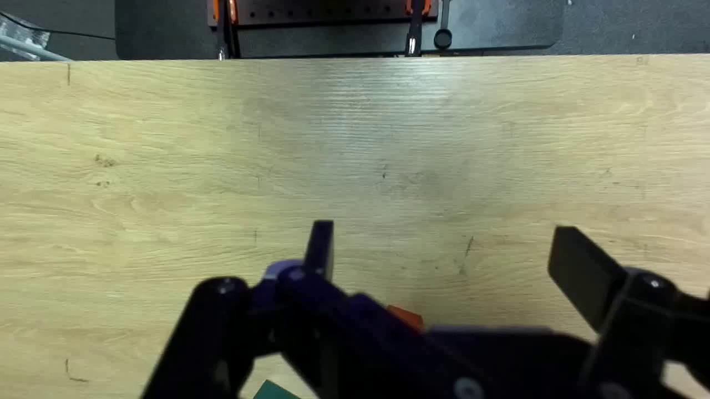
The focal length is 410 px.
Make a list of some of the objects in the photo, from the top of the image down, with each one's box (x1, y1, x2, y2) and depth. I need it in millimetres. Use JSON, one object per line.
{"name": "clear plastic bag", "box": [0, 16, 50, 61], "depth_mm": 1435}
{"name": "orange block", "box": [387, 305, 424, 331], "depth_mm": 443}

